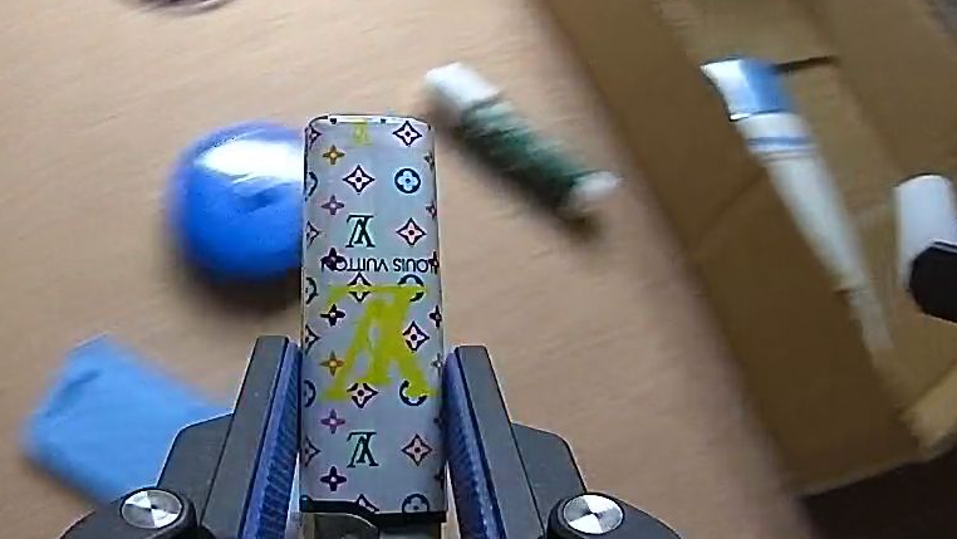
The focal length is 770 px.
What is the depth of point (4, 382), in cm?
19.1
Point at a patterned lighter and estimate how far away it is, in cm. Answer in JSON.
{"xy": [369, 462], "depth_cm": 11.0}
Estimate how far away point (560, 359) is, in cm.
23.3
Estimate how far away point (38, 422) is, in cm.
18.3
